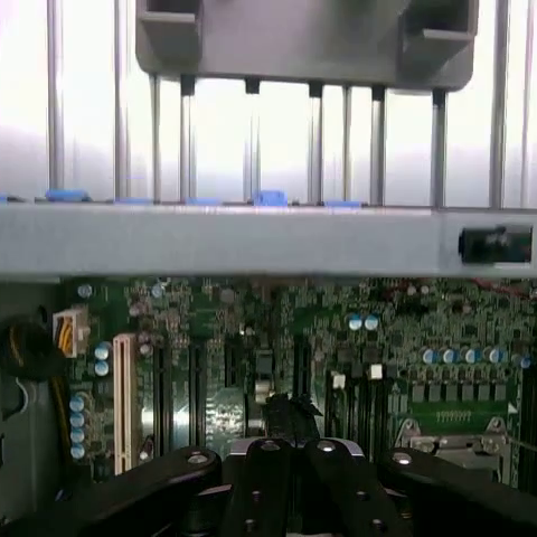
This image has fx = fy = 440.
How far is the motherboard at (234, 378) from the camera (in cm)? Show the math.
True span ≈ 27.4 cm
Opposite edges: (69, 376), (522, 382)
Span in the image = √((522 - 69)² + (382 - 376)²) = 453 px
Distance = focal length × true span / span in the image = 440 × 27.4 / 453 = 26.6 cm
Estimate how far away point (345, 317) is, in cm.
26.3
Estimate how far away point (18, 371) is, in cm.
19.1
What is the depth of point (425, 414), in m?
0.268
